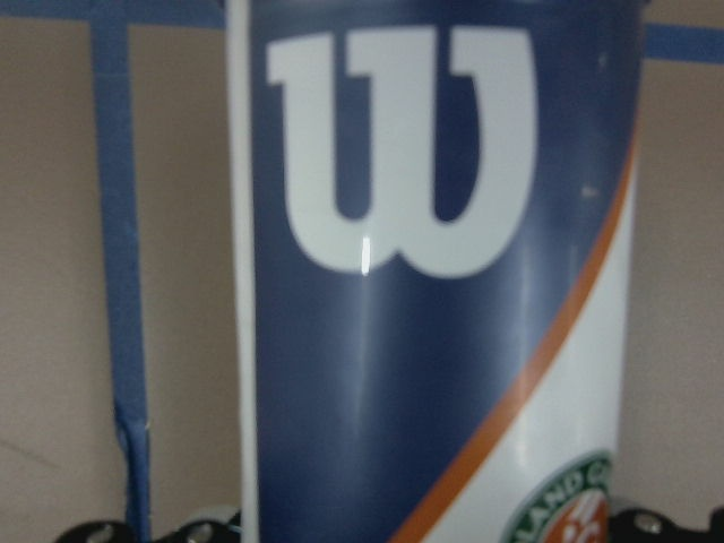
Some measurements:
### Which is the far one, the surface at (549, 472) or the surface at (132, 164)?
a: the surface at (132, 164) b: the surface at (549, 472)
a

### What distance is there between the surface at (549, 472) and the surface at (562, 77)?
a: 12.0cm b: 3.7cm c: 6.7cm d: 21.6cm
c

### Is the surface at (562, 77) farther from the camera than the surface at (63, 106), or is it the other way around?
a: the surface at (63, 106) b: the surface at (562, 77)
a

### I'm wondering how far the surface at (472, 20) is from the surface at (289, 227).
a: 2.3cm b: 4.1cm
b

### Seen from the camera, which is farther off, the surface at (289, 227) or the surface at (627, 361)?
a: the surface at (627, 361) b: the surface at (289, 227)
a

